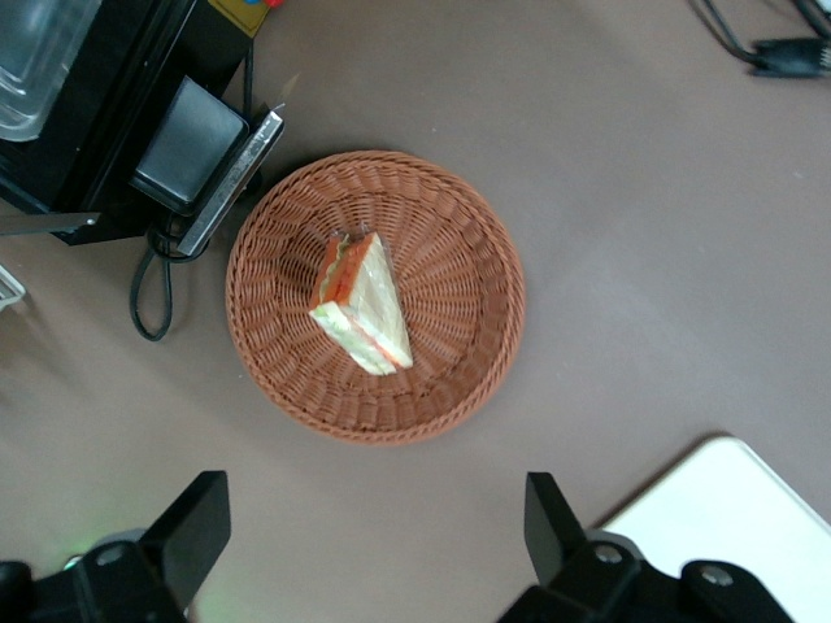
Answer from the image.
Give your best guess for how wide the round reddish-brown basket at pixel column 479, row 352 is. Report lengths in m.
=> 0.290
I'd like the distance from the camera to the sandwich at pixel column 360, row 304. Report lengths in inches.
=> 16.8
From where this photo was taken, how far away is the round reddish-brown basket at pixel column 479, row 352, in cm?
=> 52.4
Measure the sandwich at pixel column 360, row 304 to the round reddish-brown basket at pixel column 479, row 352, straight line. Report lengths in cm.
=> 15.6
